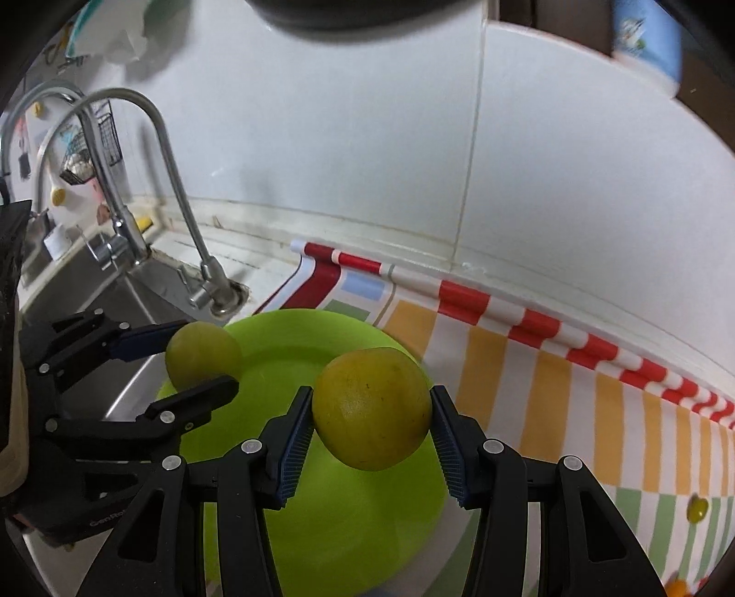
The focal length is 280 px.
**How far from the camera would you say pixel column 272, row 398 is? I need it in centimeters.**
19.6 centimeters

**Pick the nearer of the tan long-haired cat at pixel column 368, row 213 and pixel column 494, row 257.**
no tan long-haired cat in view

